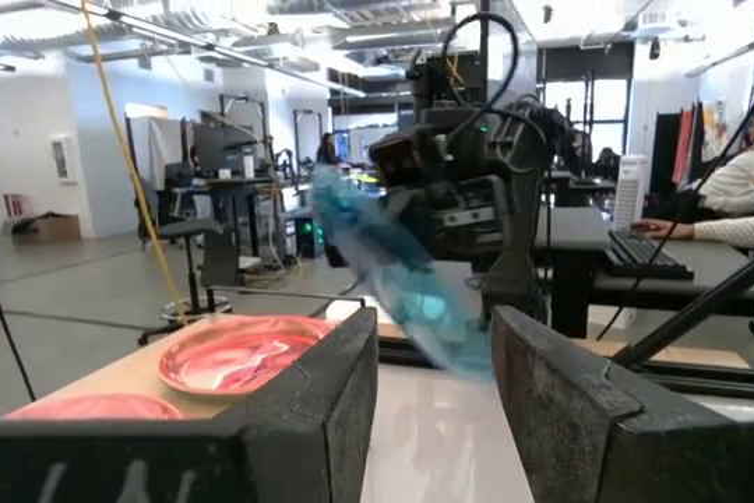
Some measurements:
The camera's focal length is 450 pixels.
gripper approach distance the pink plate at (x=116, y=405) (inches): 7.4
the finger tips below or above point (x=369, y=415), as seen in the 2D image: above
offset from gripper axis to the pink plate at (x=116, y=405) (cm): left by 22.7 and down by 17.3
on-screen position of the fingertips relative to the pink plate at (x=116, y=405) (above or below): above
